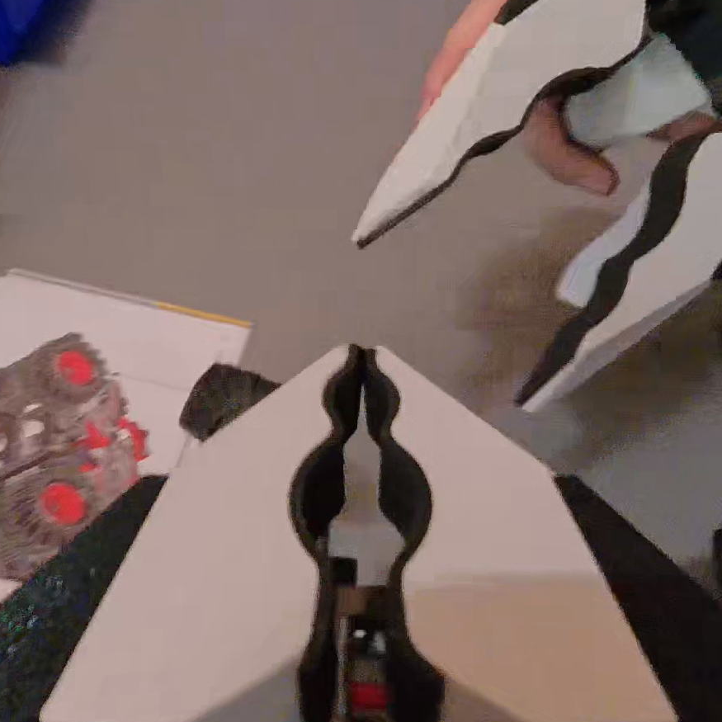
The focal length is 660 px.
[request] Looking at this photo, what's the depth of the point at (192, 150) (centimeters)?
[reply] 40.6 centimeters
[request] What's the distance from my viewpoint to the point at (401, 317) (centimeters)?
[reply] 34.5 centimeters
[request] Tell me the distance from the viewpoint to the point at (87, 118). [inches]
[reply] 16.3 inches
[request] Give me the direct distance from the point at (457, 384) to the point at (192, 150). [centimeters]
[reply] 21.4 centimeters
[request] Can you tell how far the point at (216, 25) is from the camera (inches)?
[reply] 19.0 inches
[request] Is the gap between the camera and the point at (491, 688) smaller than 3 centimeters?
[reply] No
